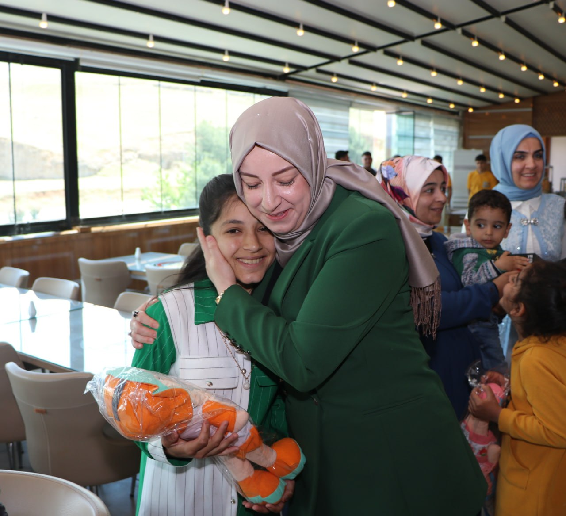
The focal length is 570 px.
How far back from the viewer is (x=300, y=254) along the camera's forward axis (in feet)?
4.55

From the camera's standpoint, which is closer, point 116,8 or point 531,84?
point 116,8

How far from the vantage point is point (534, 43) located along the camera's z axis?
10875 mm

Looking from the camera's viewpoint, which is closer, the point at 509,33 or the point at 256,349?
the point at 256,349

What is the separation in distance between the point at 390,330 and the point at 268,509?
0.54m

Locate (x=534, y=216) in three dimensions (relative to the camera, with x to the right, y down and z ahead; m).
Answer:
(1.37, -0.22, 3.09)

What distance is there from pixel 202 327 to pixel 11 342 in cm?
235

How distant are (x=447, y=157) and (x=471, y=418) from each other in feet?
58.0

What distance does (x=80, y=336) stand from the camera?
3488mm

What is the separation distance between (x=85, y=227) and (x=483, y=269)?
6509 millimetres

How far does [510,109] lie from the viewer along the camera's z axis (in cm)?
1816

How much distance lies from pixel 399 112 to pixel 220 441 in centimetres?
1562

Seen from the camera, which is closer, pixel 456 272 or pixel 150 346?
pixel 150 346

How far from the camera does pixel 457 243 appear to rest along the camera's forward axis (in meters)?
2.46

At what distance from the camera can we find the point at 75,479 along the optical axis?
258 centimetres

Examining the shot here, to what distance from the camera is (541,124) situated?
17.9 m

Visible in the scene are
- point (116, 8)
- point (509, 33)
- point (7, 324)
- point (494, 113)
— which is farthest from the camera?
point (494, 113)

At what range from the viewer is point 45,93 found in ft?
24.1

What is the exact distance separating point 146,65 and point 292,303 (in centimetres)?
771

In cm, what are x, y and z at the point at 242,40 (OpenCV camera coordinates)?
(-58, -314, 822)

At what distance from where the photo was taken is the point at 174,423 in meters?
1.22

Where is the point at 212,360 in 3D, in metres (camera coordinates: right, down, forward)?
(-0.19, 0.27, 1.52)

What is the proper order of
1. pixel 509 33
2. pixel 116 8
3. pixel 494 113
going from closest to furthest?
pixel 116 8
pixel 509 33
pixel 494 113
